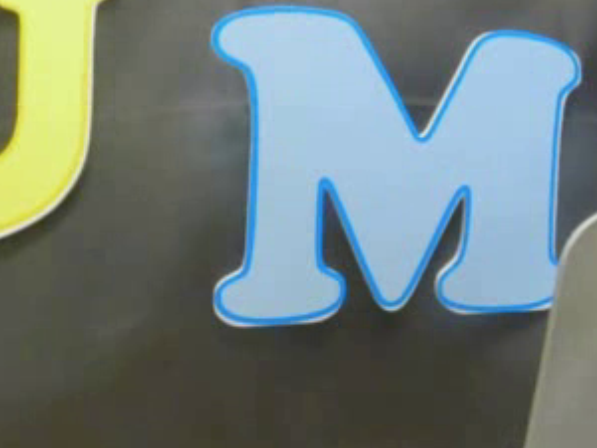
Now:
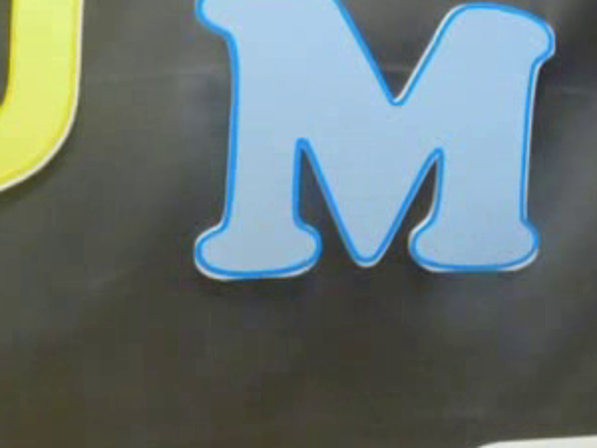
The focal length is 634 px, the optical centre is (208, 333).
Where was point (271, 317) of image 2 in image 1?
[294, 365]
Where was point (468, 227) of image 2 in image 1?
[496, 268]
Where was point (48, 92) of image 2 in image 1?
[59, 129]
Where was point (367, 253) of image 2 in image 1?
[392, 297]
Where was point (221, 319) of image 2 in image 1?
[243, 367]
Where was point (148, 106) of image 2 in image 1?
[163, 144]
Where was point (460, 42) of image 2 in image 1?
[486, 73]
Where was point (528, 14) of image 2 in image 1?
[553, 42]
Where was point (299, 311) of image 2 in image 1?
[323, 359]
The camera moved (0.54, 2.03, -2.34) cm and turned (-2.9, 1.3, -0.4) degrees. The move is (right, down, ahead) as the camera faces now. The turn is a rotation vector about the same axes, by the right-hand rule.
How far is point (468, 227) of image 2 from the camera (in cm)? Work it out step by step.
In image 1: (496, 268)
Lens distortion: too large to triangulate
Estimated depth ≈ 56.9 cm
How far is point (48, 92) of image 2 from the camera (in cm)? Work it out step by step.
In image 1: (59, 129)
Lens distortion: too large to triangulate
Estimated depth ≈ 56.0 cm
